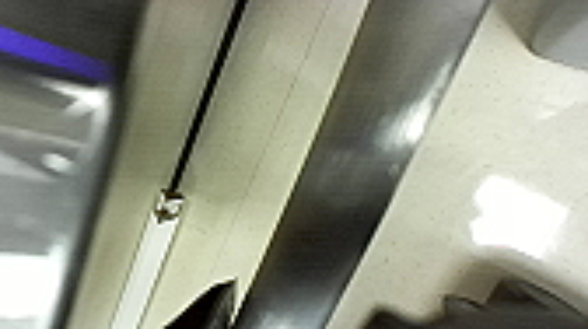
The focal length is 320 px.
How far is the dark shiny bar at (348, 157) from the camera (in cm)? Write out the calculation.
Real size ~ 3.9 cm
Edge pixels: (315, 142), (397, 181)
Apparent size = sqrt((397 - 315)**2 + (181 - 142)**2) = 91 px
Depth = focal length * real size / apparent size = 320 * 3.9 / 91 = 13.7 cm
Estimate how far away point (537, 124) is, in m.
0.634
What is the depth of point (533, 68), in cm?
63.0
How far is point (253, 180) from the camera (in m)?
0.871
